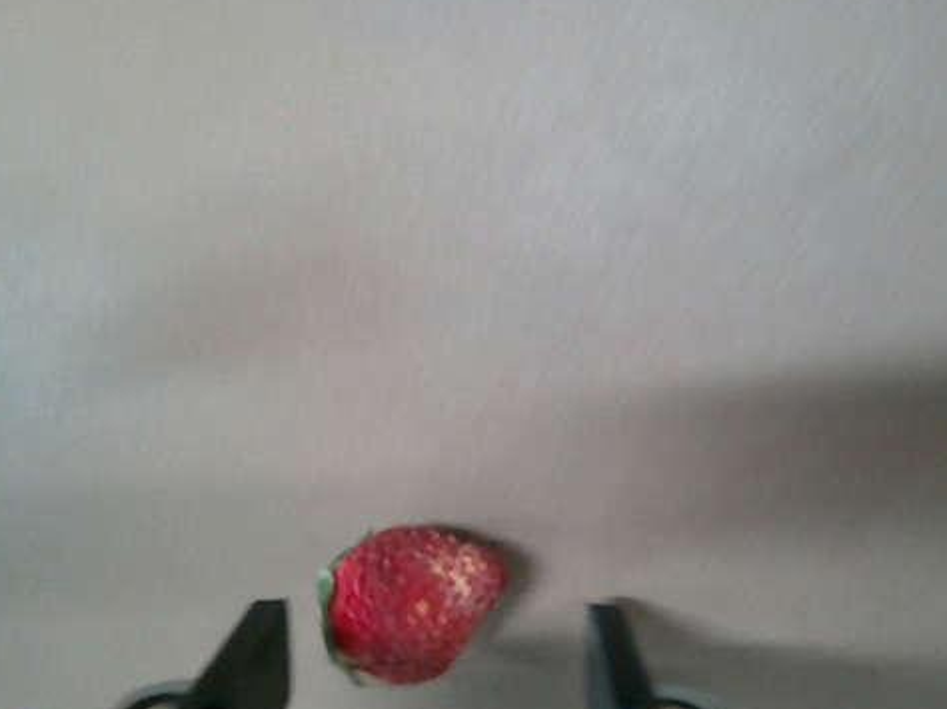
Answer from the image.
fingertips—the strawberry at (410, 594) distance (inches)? 0.6 in
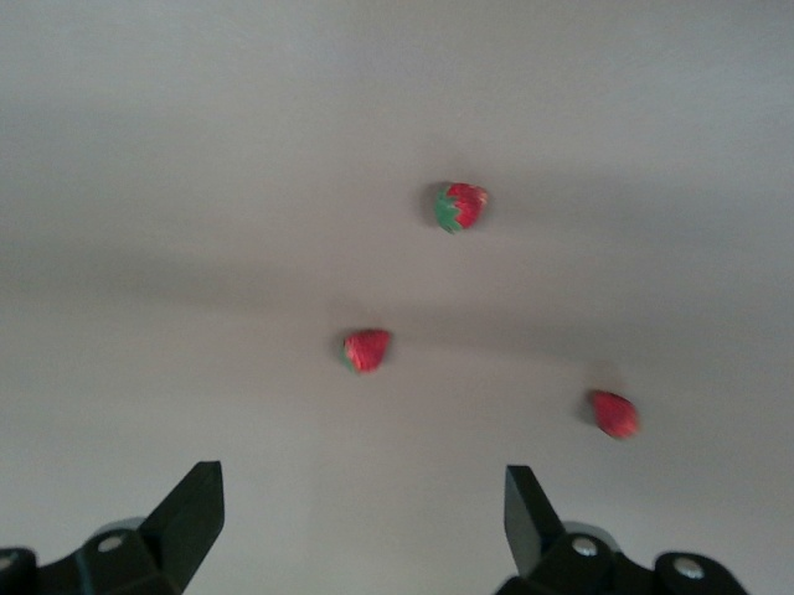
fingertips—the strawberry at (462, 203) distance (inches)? 7.5 in
